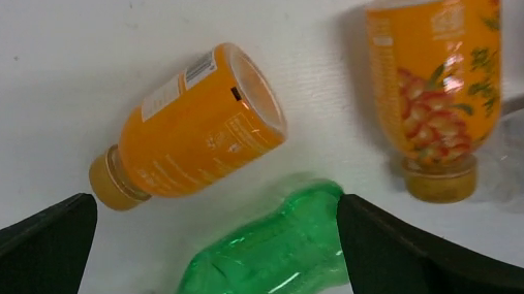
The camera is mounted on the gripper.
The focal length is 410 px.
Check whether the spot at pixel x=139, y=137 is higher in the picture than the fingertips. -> yes
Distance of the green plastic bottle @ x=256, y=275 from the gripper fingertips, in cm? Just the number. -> 10.3
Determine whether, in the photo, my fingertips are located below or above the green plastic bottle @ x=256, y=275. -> above
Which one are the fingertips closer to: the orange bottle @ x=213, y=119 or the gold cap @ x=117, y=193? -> orange bottle
